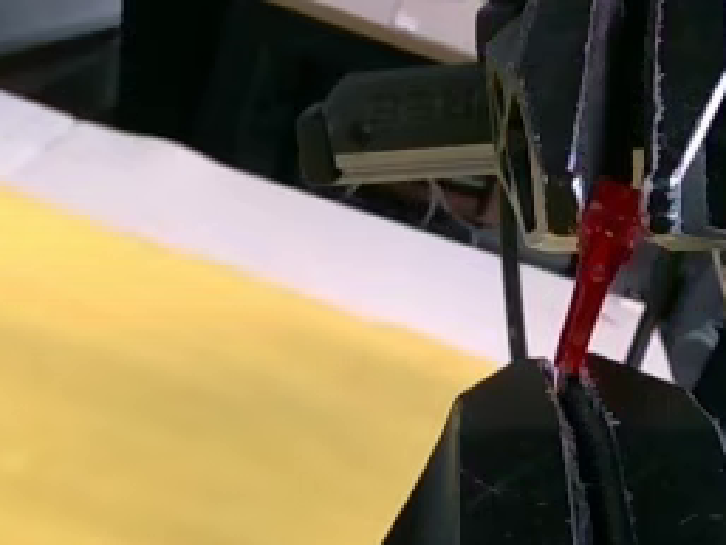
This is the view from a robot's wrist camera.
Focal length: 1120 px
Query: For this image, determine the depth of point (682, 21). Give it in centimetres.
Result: Roughly 12.4cm from the viewpoint.
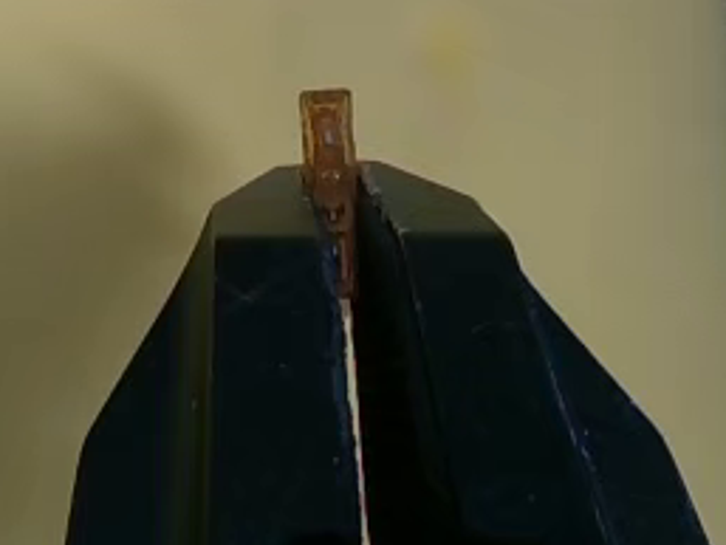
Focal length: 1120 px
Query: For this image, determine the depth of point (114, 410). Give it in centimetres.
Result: Roughly 6.8cm from the viewpoint.
